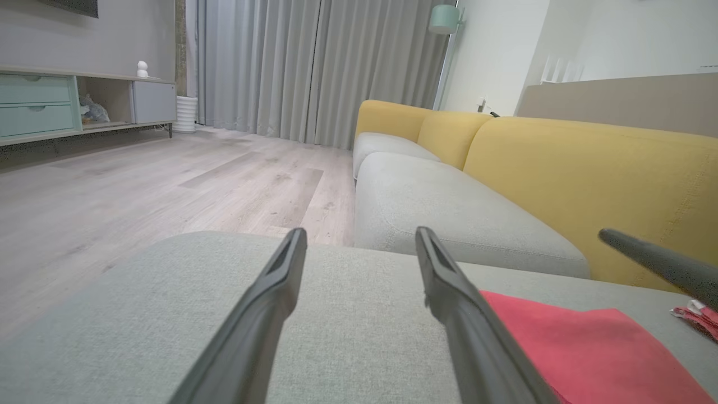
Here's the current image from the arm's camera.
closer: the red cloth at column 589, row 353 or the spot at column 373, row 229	The red cloth at column 589, row 353
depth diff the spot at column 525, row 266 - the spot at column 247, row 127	-282.9 centimeters
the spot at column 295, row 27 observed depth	309.8 centimeters
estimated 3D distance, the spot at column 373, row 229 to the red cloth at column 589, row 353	51.1 centimeters
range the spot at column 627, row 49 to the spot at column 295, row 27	304.9 centimeters
